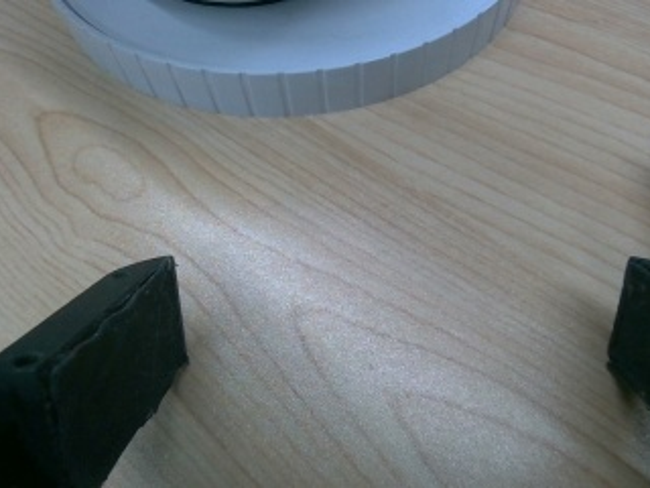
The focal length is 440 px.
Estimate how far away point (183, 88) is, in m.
0.12
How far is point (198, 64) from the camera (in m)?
0.12
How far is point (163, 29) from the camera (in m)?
0.12
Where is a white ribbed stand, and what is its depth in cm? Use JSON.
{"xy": [287, 57], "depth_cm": 11.8}
